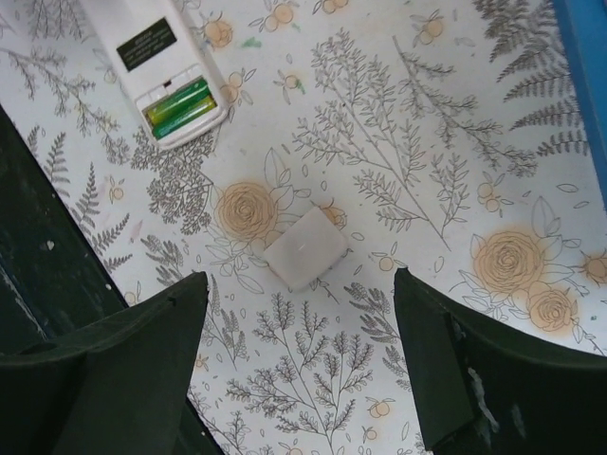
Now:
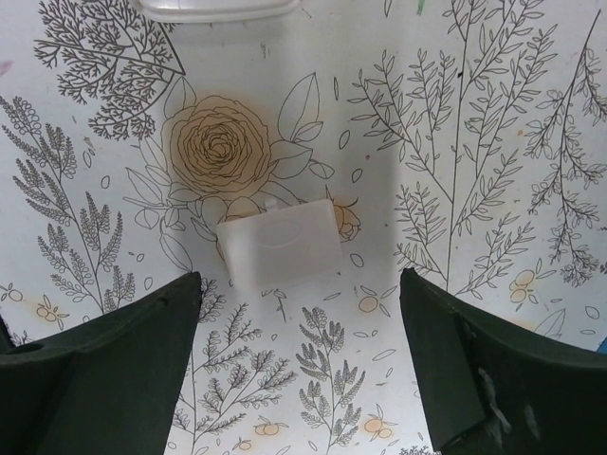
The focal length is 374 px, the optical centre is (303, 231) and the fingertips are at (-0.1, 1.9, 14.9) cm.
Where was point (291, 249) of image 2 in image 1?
[312, 248]
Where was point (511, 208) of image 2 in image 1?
[433, 151]
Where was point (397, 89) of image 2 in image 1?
[316, 130]
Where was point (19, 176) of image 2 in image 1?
[159, 277]
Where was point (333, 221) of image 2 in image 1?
[326, 218]
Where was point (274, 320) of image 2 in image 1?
[331, 306]
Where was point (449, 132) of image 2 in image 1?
[359, 134]
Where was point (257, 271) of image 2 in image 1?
[299, 273]
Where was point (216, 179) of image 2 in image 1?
[251, 228]
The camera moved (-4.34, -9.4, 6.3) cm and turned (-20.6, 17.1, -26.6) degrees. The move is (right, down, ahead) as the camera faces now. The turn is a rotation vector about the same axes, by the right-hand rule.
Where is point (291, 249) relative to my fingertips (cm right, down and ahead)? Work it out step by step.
In image 1: (312, 248)
Lens distortion: small
With the camera's turn undone = (312, 248) rotated by (20.6, -17.1, 26.6) degrees = (222, 86)
Parallax in y = 86 - 249 = -163 px
Pixels from centre = 86 - 231 = -145 px
Depth = (focal length · move down - pixels from centre · move ahead) / parallax = (374 · (-9.4) - (-145) · 6.3) / (-163) = (-3515.6 - (-913.5)) / (-163) = -2602.1 / (-163) = 16.0 cm
Right of the camera = (x - centre x) · depth / focal length = (291 - 303) · 16.0 / 374 = -0.5 cm
Down from the camera = (y - centre y) · depth / focal length = (249 - 231) · 16.0 / 374 = 0.8 cm
Offset = (right, down, depth) - fingertips = (-0.5, 0.8, 16.0) - (-0.1, 1.9, 14.9) = (-0.4, -1.1, 1.1) cm
Between the fingers? no
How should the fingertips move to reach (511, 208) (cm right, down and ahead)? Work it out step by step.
In image 1: (433, 151)
Lens distortion: small
With the camera's turn undone = (433, 151) rotated by (20.6, -17.1, 26.6) degrees = (382, 57)
Parallax in y = 57 - 208 = -151 px
Pixels from centre = 57 - 231 = -174 px
Depth = (focal length · move down - pixels from centre · move ahead) / parallax = (374 · (-9.4) - (-174) · 6.3) / (-151) = (-3515.6 - (-1096.2)) / (-151) = -2419.4 / (-151) = 16.0 cm
Right of the camera = (x - centre x) · depth / focal length = (511 - 303) · 16.0 / 374 = 8.9 cm
Down from the camera = (y - centre y) · depth / focal length = (208 - 231) · 16.0 / 374 = -1.0 cm
Offset = (right, down, depth) - fingertips = (8.9, -1.0, 16.0) - (-0.1, 1.9, 14.9) = (9.0, -2.9, 1.1) cm
Between the fingers? no
